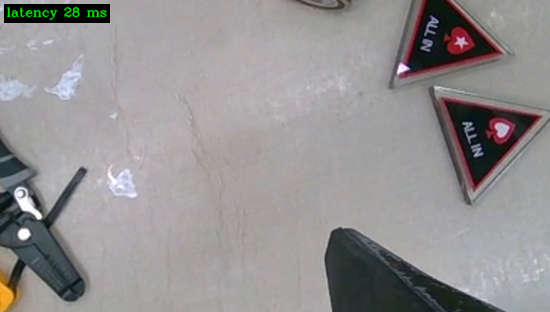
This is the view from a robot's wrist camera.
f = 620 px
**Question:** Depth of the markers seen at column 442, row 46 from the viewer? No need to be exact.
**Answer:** 14 inches

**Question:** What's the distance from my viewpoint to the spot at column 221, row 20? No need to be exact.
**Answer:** 14 inches

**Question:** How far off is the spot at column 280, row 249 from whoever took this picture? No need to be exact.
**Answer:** 15 inches

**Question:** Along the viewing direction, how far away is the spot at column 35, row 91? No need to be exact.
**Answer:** 14 inches

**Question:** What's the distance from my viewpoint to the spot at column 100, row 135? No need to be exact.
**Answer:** 14 inches

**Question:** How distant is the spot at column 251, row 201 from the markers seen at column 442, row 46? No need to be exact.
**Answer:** 6 inches

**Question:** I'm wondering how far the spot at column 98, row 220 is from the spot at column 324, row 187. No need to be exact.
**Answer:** 5 inches

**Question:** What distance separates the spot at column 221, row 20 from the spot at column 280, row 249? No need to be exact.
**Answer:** 5 inches

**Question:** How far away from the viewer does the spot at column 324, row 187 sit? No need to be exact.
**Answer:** 15 inches

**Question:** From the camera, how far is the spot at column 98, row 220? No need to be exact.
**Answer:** 14 inches

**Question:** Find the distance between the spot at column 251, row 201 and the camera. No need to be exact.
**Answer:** 15 inches

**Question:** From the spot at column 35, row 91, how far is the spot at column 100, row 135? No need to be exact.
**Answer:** 2 inches

